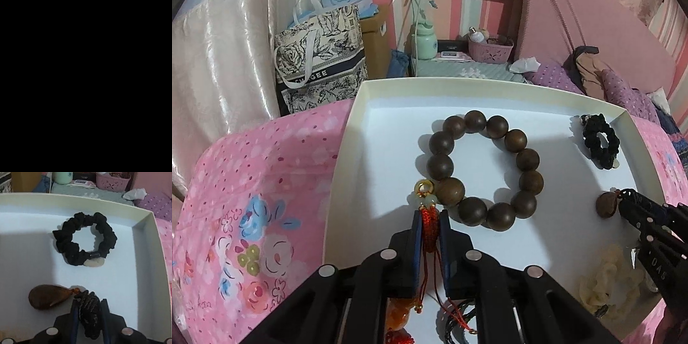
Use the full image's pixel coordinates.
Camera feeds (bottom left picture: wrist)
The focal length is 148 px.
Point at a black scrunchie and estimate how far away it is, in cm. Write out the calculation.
Location: (107, 234)
Endpoints: (63, 257), (109, 224)
Size in pixels = √((109 − 63)² + (257 − 224)²) = 57 px
Actual size ≈ 6.2 cm
Depth = focal length × actual size ÷ size in pixels = 148 × 6.2 ÷ 57 = 16.1 cm
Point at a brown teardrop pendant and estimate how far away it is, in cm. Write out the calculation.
Location: (47, 297)
Endpoints: (54, 284), (54, 306)
Size in pixels = 306 − 284 = 22 px
Actual size ≈ 2.0 cm
Depth = focal length × actual size ÷ size in pixels = 148 × 2.0 ÷ 22 = 13.5 cm
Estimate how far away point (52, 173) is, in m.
0.792
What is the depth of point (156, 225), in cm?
15.2
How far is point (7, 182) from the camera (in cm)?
48.9
